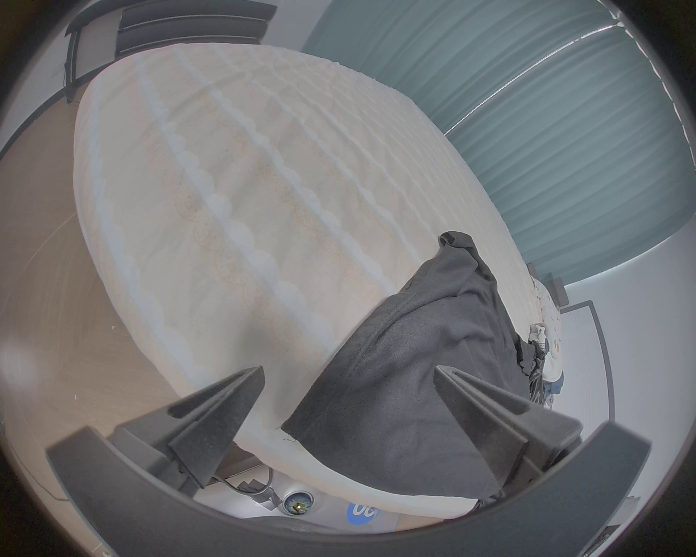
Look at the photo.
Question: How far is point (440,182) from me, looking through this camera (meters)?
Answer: 0.390 m

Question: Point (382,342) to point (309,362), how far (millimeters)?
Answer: 60 mm

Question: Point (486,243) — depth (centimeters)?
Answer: 45.5 cm

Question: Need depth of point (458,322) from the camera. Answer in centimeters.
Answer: 20.9 cm

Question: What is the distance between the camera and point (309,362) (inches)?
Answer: 4.6 in

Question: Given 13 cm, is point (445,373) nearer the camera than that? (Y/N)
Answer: Y

